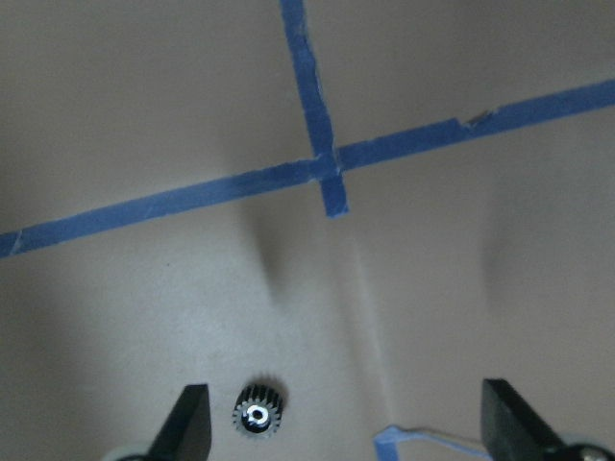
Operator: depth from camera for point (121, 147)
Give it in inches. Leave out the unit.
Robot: 7.3
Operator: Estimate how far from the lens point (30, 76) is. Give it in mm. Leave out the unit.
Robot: 182
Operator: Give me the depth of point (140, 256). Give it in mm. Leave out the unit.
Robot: 195
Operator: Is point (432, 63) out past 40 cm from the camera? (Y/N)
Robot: N
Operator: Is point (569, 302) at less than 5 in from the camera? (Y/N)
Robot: N
